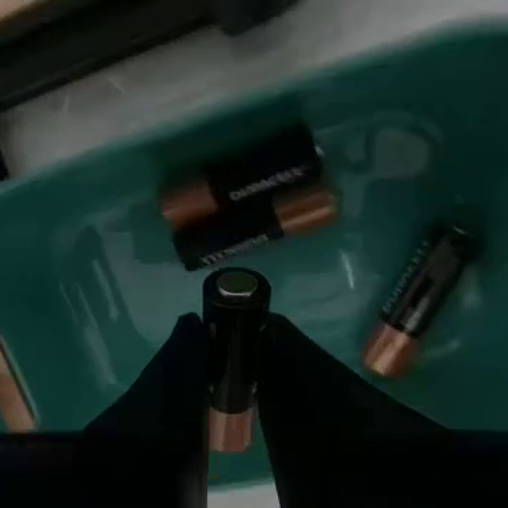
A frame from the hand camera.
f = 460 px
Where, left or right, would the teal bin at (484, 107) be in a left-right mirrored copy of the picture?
Left

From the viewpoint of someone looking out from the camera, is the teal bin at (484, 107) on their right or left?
Right

